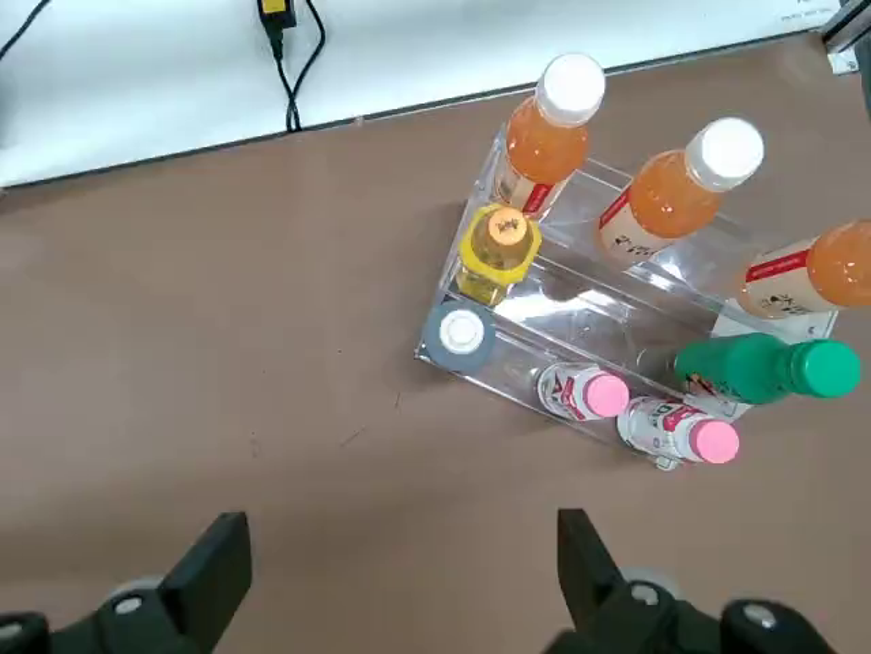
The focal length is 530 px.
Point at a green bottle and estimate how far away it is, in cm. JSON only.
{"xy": [751, 368], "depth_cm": 45.5}
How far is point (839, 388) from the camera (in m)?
0.381
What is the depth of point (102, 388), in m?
0.690
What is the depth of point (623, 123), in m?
0.707
